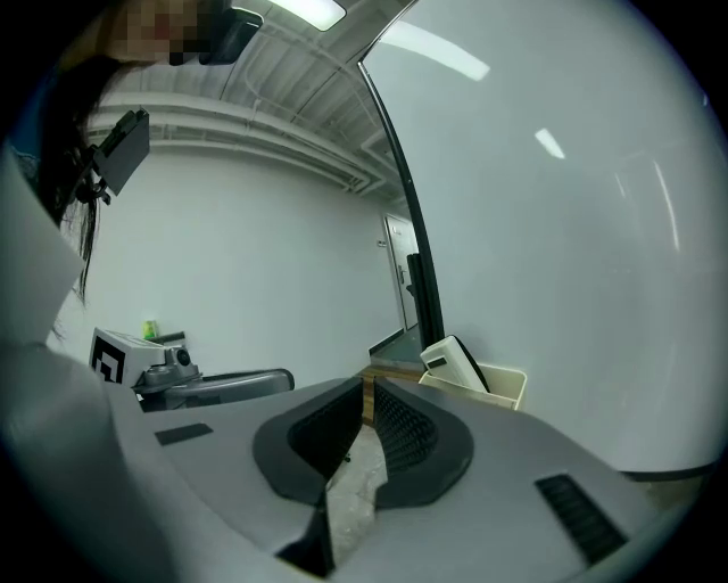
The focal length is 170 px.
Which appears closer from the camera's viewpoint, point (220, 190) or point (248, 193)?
point (220, 190)

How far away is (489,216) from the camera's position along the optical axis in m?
0.161

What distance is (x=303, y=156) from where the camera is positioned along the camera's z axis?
1.465 metres

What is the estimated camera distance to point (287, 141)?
1.183 m

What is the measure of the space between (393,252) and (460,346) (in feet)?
8.809

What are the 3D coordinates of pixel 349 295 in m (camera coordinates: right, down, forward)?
(-0.172, 0.046, 1.905)

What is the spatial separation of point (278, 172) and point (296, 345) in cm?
167.8

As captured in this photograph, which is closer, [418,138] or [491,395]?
[491,395]

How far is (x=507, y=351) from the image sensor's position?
16.3 centimetres

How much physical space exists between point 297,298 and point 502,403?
58.53 inches

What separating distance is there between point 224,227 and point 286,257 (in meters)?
0.553

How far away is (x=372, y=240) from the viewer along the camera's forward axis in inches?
95.01

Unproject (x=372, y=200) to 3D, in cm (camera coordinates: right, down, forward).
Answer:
(11.8, -146.8, 259.8)

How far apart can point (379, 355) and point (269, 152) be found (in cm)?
247.6

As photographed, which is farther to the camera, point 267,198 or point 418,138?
point 267,198

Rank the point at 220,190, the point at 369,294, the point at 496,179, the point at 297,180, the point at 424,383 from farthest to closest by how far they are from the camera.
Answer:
1. the point at 369,294
2. the point at 297,180
3. the point at 220,190
4. the point at 424,383
5. the point at 496,179

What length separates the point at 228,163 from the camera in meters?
1.045

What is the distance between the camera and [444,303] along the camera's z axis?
0.763 ft

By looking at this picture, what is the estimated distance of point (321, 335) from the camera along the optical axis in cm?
154.5

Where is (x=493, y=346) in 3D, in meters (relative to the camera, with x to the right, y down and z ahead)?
(0.158, 0.068, 0.179)

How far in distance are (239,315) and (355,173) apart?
1960 mm

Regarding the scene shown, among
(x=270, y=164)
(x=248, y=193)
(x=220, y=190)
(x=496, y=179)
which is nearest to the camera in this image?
(x=496, y=179)

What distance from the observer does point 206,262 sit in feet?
3.025
